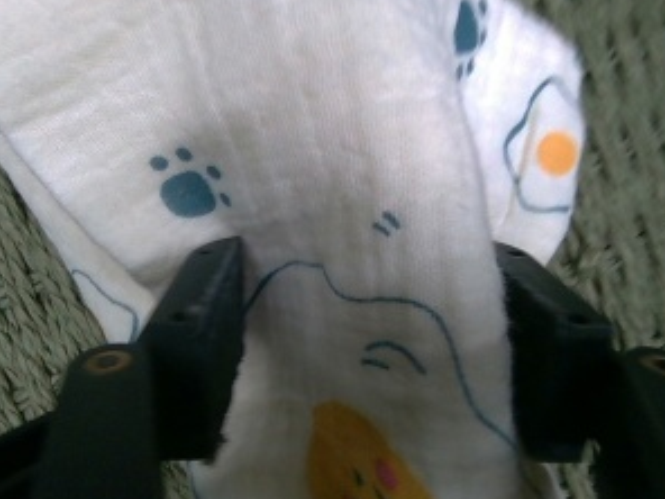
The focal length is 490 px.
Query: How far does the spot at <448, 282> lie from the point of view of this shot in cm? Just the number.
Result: 8.0
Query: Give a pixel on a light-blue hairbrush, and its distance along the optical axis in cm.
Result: Can't see any light-blue hairbrush.
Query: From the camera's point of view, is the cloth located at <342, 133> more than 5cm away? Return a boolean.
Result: True
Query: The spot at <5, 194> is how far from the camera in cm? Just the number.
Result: 12.7
